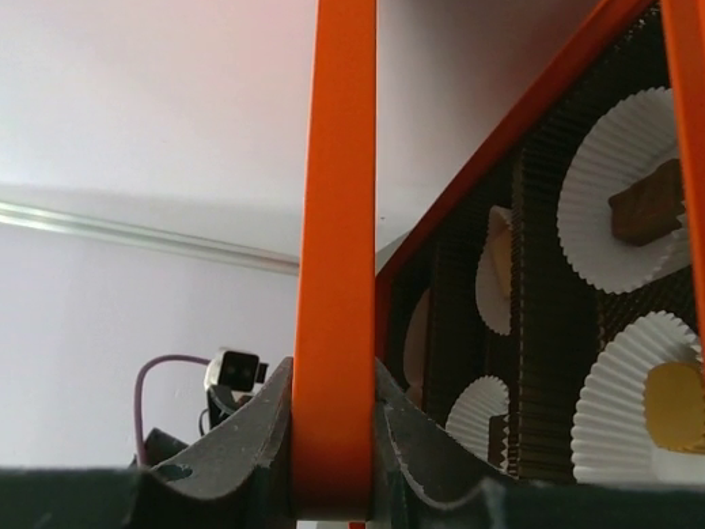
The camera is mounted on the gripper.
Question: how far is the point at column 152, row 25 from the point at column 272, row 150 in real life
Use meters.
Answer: 0.159 meters.

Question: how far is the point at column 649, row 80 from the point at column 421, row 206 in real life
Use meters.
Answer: 0.312 meters.

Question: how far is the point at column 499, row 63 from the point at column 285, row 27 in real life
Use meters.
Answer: 0.107 meters.

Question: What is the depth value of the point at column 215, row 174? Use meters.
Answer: 0.523 meters.

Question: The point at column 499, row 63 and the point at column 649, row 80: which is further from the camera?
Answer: The point at column 499, row 63.

